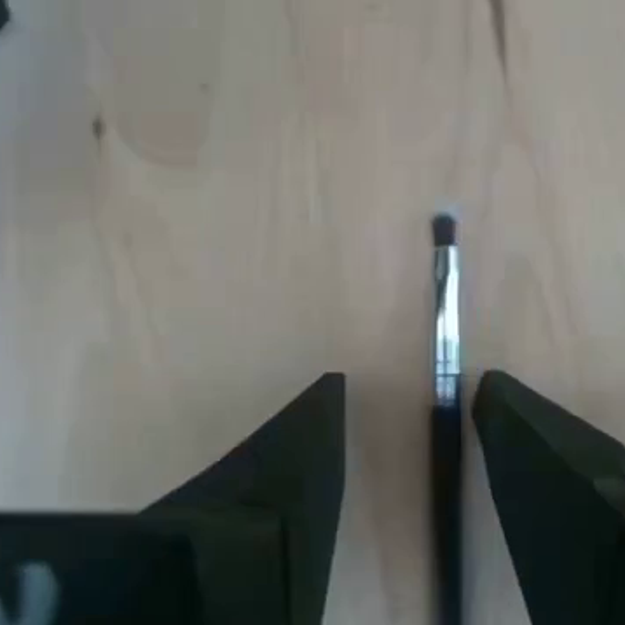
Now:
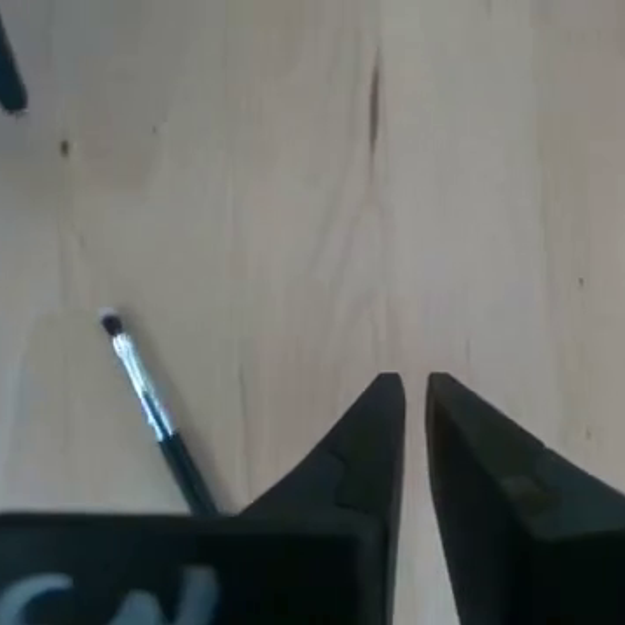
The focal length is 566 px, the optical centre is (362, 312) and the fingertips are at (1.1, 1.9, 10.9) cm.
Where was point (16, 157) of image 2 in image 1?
[42, 152]
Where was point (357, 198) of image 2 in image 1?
[491, 125]
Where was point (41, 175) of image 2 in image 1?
[71, 170]
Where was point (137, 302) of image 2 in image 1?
[201, 312]
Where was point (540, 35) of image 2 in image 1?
out of view
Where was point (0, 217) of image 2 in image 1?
[28, 228]
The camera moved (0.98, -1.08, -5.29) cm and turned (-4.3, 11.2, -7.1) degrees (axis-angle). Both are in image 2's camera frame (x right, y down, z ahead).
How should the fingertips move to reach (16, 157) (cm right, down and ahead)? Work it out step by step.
In image 1: (42, 152)
Lens distortion: small
Without the rotation = (42, 152) rotated by (4.3, -11.2, 7.1) degrees = (-107, 24)
Parallax in y = 24 − 157 = -133 px
Pixels from centre = 24 − 312 = -288 px
Depth = (focal length × move down − pixels from centre × move ahead) ÷ parallax = (566 × (-1.08) − (-288) × (-5.29)) ÷ (-133) = (-611.28 − 1523.52) ÷ (-133) = -2134.8 ÷ (-133) = 16.1 cm
Right of the camera = (x − centre x) × depth ÷ focal length = (16 − 362) × 16.1 ÷ 566 = -9.8 cm
Down from the camera = (y − centre y) × depth ÷ focal length = (157 − 312) × 16.1 ÷ 566 = -4.4 cm
From the fingertips = (right, down, depth) − fingertips = (-9.8, -4.4, 16.1) − (1.1, 1.9, 10.9) = (-10.9, -6.3, 5.2) cm
Between the fingers? no
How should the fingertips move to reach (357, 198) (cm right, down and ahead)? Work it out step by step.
In image 1: (491, 125)
Lens distortion: small
Without the rotation = (491, 125) rotated by (4.3, -11.2, 7.1) degrees = (405, 94)
Parallax in y = 94 − 198 = -104 px
Pixels from centre = 94 − 312 = -218 px
Depth = (focal length × move down − pixels from centre × move ahead) ÷ parallax = (566 × (-1.08) − (-218) × (-5.29)) ÷ (-104) = (-611.28 − 1153.22) ÷ (-104) = -1764.5 ÷ (-104) = 17.0 cm
Right of the camera = (x − centre x) × depth ÷ focal length = (357 − 362) × 17.0 ÷ 566 = -0.2 cm
Down from the camera = (y − centre y) × depth ÷ focal length = (198 − 312) × 17.0 ÷ 566 = -3.4 cm
From the fingertips = (right, down, depth) − fingertips = (-0.2, -3.4, 17.0) − (1.1, 1.9, 10.9) = (-1.3, -5.3, 6.1) cm
Between the fingers? no
